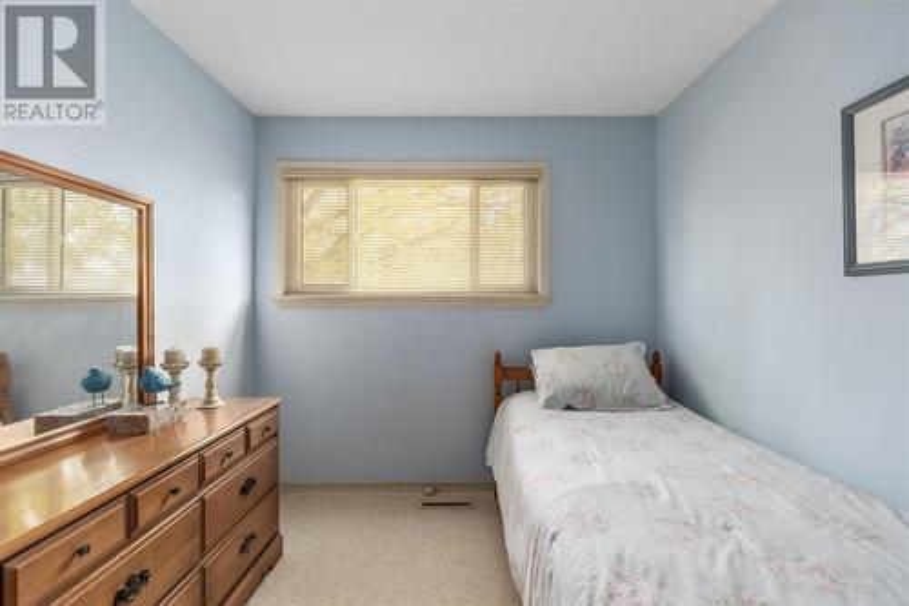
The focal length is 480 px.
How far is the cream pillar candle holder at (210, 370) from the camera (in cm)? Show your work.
Endpoints: (209, 345), (212, 408)
Physical span ~ 29.3 cm
Apparent span = sqrt((212 - 209)**2 + (408 - 345)**2) = 63 px
Depth = focal length * physical span / apparent span = 480 * 29.3 / 63 = 223.2 cm
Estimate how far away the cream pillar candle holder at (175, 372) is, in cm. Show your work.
Endpoints: (179, 348), (169, 402)
Physical span ~ 23.5 cm
Apparent span = sqrt((179 - 169)**2 + (402 - 348)**2) = 55 px
Depth = focal length * physical span / apparent span = 480 * 23.5 / 55 = 205.1 cm
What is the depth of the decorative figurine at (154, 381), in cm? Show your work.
Endpoints: (138, 380), (172, 380)
Physical span ~ 13.7 cm
Apparent span = 172 - 138 = 34 px
Depth = focal length * physical span / apparent span = 480 * 13.7 / 34 = 193.4 cm
